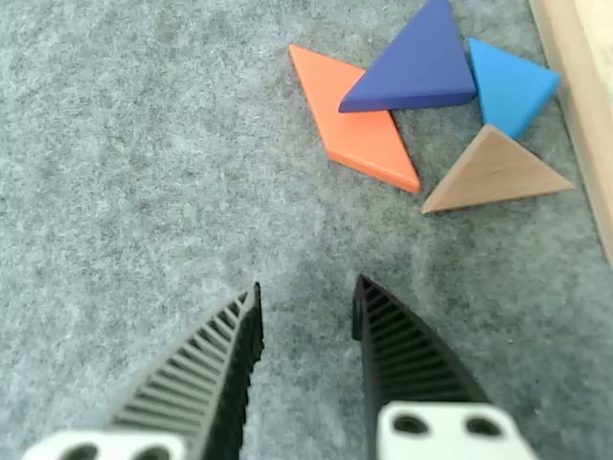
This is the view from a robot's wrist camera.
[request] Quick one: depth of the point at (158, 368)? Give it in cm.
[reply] Close to 9.2 cm.
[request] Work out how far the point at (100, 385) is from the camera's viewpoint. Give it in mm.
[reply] That's 145 mm.
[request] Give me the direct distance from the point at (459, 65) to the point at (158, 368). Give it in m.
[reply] I get 0.127 m.
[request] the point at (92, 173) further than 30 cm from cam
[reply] No
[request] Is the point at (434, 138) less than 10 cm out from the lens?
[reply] No
